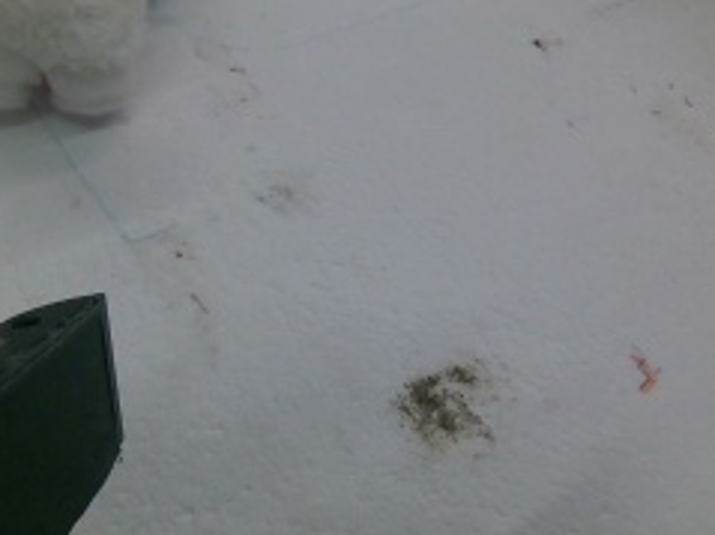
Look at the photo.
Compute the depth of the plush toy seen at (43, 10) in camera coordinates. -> 15.5 cm
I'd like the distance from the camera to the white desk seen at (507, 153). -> 20.9 cm
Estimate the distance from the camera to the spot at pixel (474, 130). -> 21.4 cm
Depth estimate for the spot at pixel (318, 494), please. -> 13.7 cm
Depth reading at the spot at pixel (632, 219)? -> 20.0 cm
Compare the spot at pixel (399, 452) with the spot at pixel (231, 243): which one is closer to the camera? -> The spot at pixel (399, 452)
